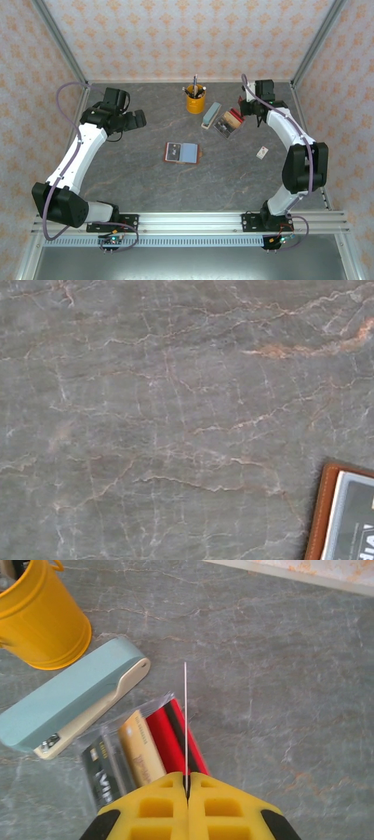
**Question:** What lateral offset separates the dark card at column 363, row 546 from the gripper's fingertips? Answer in centimeters.
**Answer:** right by 11.7 cm

**Question:** gripper pushed 9 cm where it points... still short of the dark card at column 363, row 546? Yes or no?
**Answer:** yes

